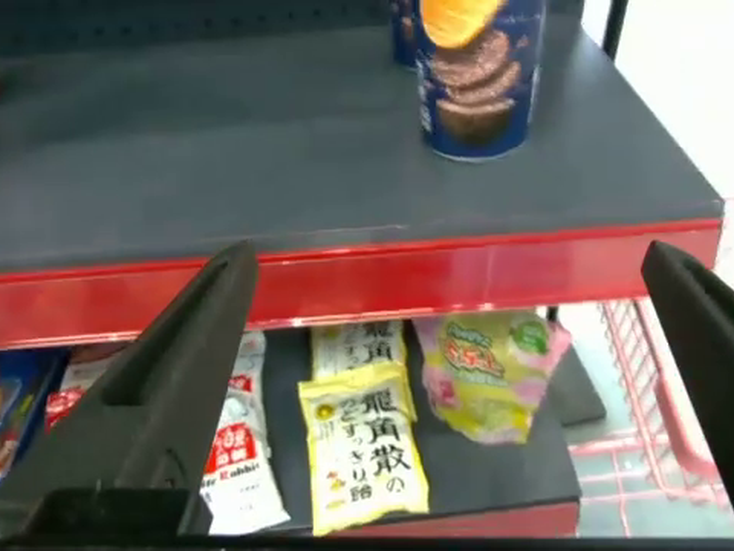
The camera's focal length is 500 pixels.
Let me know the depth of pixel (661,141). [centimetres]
around 27.8cm

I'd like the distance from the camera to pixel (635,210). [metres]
around 0.241m

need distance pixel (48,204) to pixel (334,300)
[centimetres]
around 18.9cm

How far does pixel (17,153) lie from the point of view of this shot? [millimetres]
around 366mm

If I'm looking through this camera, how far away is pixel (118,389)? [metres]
around 0.082m

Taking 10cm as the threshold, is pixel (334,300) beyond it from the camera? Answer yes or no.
yes

